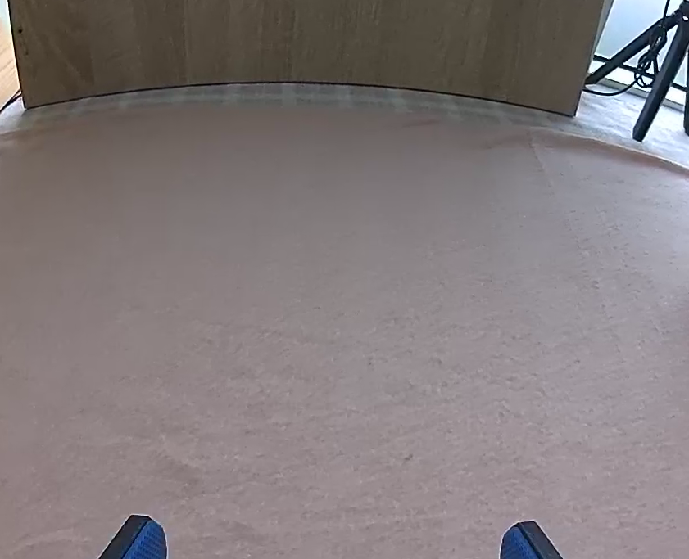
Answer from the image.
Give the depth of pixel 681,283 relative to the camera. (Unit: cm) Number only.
32
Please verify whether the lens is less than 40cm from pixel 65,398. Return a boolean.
true
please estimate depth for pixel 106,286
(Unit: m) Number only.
0.27
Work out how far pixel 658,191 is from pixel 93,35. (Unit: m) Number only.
0.55
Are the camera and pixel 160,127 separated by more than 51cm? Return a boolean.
false
